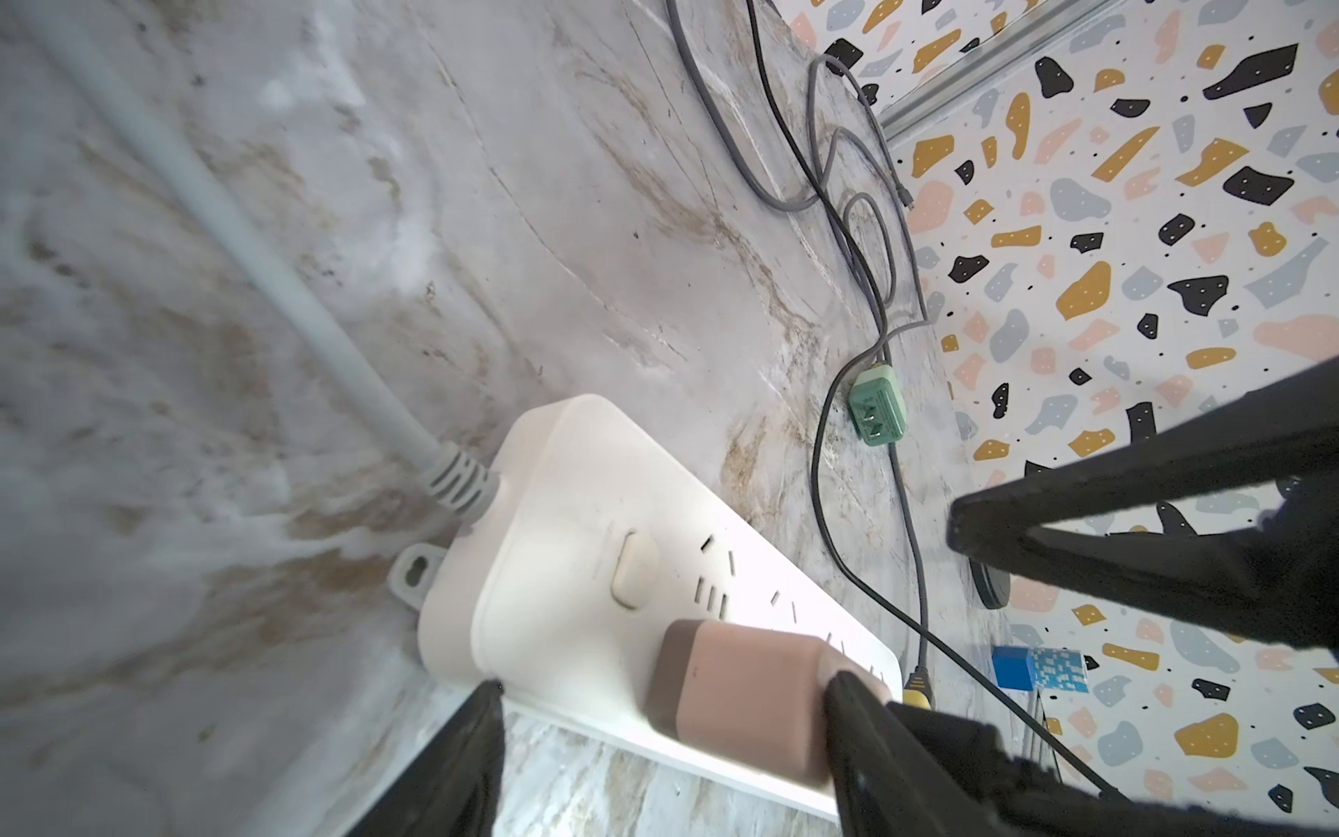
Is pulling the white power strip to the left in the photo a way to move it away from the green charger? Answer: yes
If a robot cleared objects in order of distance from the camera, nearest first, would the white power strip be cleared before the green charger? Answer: yes
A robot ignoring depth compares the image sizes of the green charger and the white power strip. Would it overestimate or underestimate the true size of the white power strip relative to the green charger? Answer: overestimate
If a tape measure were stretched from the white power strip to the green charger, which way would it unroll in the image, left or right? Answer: right
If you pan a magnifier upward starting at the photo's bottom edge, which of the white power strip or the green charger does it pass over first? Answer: the white power strip
